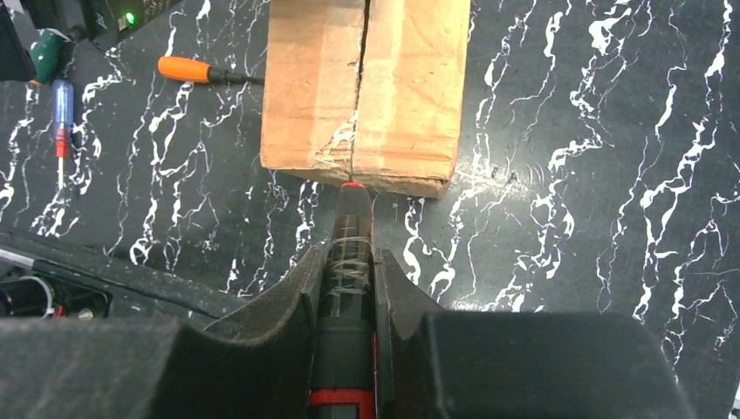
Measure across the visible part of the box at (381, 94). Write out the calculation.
Physical span ~ 13.1 cm
Endpoints: (265, 87), (462, 100)
Apparent span = sqrt((462 - 265)**2 + (100 - 87)**2) = 197 px
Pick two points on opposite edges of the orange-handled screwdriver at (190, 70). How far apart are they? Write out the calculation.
Physical span ~ 10.7 cm
Endpoints: (158, 64), (245, 82)
Apparent span = sqrt((245 - 158)**2 + (82 - 64)**2) = 89 px
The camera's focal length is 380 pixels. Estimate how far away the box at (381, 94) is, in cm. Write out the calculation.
Depth = focal length * physical span / apparent span = 380 * 13.1 / 197 = 25.3 cm
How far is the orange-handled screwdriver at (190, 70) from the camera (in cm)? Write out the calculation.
Depth = focal length * physical span / apparent span = 380 * 10.7 / 89 = 45.7 cm
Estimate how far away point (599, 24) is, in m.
0.426
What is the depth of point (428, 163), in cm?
23.9
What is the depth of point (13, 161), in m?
0.517
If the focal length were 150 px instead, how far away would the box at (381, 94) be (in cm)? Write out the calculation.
Depth = focal length * physical span / apparent span = 150 * 13.1 / 197 = 10.0 cm
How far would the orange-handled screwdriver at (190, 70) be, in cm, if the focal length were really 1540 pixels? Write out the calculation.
Depth = focal length * physical span / apparent span = 1540 * 10.7 / 89 = 185.1 cm
